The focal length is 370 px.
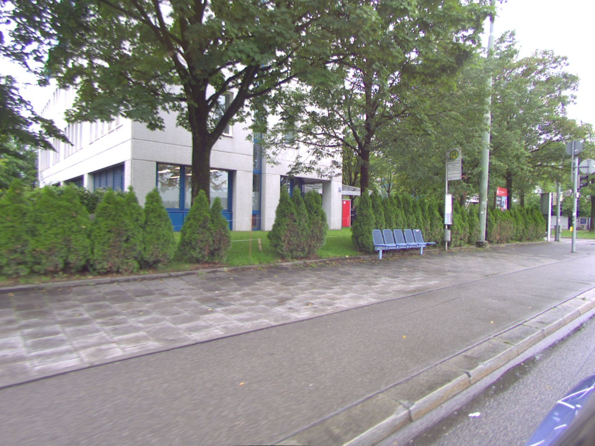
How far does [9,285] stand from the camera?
4946mm

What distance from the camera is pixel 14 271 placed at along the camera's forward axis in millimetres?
5085

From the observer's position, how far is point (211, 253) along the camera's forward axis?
7.41 meters

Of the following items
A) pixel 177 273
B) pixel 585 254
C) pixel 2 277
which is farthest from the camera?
pixel 585 254

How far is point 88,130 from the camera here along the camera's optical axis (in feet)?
63.6

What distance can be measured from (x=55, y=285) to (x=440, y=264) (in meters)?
8.80

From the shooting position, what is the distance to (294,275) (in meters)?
7.39

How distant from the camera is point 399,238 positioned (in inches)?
441

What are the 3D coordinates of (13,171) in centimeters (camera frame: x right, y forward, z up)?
(-4624, 5709, 801)

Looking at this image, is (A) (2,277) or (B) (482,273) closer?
(A) (2,277)

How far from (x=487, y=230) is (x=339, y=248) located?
9098 mm

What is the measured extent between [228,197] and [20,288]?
506 inches

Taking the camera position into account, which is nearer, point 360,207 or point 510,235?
point 360,207

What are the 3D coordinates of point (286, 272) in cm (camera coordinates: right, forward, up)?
(-23, 758, -98)

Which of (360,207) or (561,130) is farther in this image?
(561,130)

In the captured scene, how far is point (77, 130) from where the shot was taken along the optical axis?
21.6m

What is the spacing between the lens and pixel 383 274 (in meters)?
8.09

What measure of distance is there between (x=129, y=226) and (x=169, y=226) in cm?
83

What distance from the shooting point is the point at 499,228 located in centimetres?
1645

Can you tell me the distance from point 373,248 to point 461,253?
383cm

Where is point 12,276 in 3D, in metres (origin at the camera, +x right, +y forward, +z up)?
(-4.20, 5.19, -0.76)

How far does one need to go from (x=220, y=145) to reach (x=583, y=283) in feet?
45.2

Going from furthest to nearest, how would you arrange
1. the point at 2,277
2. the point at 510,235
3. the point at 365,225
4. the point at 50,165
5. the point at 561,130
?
the point at 50,165 > the point at 561,130 > the point at 510,235 > the point at 365,225 > the point at 2,277
